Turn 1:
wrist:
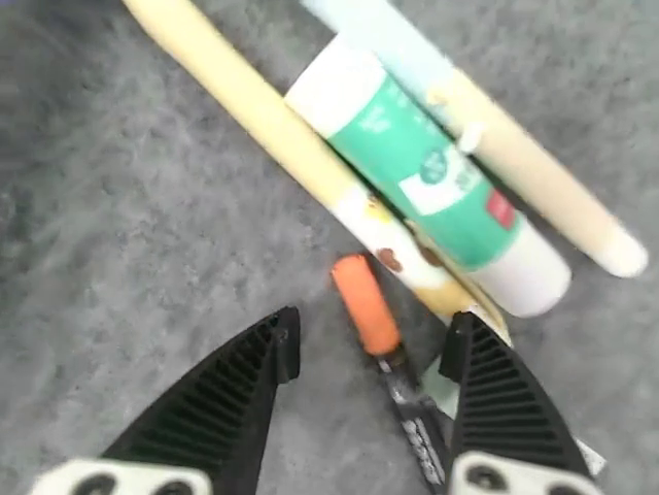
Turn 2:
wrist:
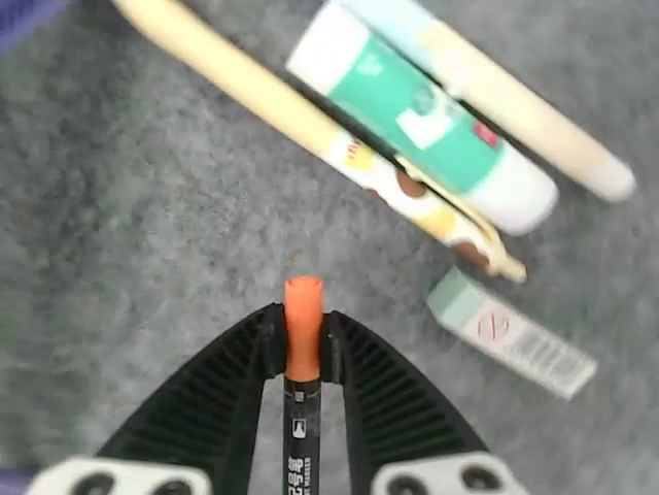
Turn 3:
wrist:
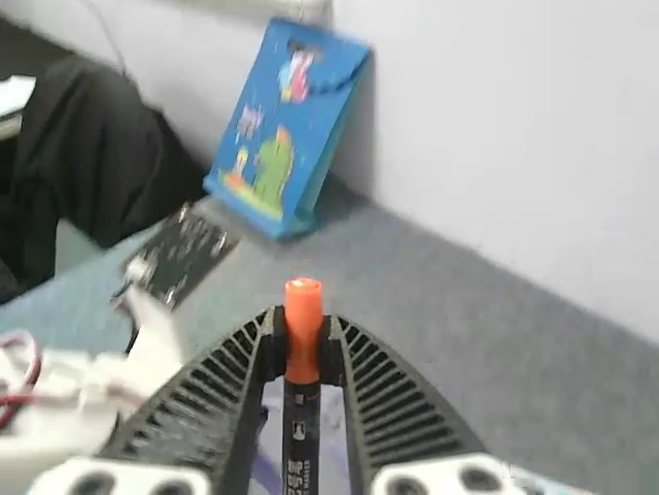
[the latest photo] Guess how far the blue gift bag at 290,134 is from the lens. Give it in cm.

63.9 centimetres

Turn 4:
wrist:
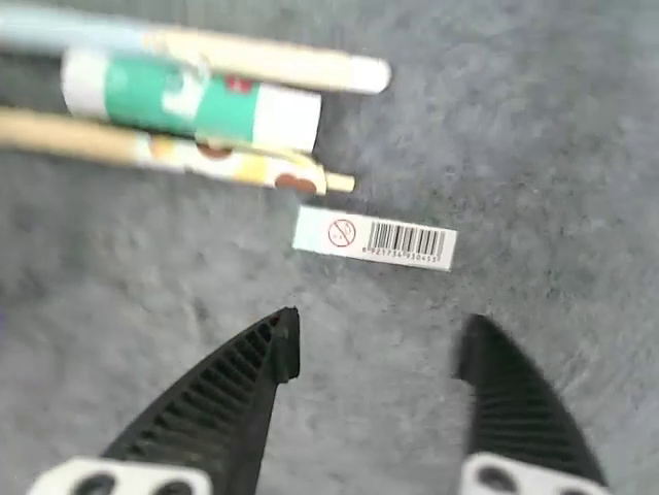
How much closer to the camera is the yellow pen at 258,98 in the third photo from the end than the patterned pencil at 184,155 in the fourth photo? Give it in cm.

3.9 centimetres

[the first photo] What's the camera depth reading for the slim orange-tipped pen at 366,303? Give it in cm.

12.2 centimetres

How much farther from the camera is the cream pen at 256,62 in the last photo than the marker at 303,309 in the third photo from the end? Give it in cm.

5.2 centimetres

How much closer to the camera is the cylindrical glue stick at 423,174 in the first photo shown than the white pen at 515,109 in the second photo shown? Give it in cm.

3.0 centimetres

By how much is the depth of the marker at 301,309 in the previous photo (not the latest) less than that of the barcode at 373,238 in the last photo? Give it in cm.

5.3 centimetres

